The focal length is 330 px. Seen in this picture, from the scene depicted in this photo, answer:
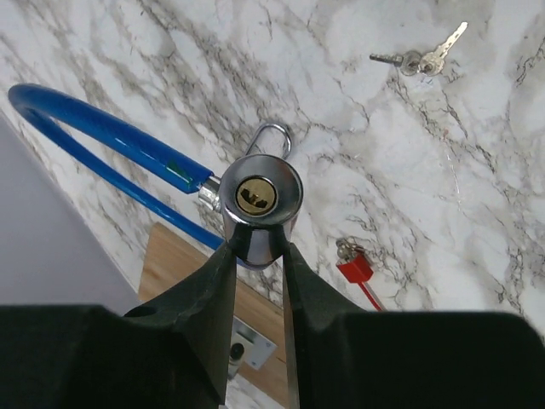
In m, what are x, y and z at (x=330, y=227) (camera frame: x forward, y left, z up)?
(0.400, -0.067, -0.022)

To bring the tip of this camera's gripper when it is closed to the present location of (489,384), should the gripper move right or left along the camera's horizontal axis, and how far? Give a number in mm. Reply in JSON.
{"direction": "right", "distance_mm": 26}

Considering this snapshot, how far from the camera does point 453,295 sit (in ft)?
1.224

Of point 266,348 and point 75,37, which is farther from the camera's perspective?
point 266,348

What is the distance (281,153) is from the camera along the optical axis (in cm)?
38.0

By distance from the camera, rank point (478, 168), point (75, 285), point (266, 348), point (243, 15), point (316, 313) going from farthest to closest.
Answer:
point (75, 285) → point (266, 348) → point (243, 15) → point (478, 168) → point (316, 313)

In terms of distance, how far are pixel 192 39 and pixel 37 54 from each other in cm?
27.7

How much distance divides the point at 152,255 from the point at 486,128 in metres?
0.507

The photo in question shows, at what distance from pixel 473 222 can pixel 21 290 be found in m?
0.669

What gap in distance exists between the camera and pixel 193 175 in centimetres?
12.4

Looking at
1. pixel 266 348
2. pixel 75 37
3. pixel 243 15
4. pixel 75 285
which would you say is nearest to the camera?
pixel 243 15

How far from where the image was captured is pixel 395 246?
375 millimetres

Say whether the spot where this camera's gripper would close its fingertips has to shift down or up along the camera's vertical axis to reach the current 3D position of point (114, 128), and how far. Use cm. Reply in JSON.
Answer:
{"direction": "up", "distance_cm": 4.8}

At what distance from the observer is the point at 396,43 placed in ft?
0.923

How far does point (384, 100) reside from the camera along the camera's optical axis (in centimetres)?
30.7

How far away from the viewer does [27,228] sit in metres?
0.583

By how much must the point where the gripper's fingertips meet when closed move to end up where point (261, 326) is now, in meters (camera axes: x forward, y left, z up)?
(0.383, 0.014, -0.170)

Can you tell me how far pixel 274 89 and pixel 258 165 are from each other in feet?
0.869

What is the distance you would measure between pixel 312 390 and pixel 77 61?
528 mm

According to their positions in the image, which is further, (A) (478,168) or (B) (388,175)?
(B) (388,175)

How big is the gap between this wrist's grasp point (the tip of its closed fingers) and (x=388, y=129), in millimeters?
225

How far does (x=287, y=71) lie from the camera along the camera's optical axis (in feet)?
1.093

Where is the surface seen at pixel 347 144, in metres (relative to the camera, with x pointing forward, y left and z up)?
(0.342, -0.075, 0.066)

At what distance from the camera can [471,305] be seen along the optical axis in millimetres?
369

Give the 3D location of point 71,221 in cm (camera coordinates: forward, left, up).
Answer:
(63.9, 39.2, -2.4)

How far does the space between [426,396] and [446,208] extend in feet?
1.115

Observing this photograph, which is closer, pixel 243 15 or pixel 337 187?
pixel 243 15
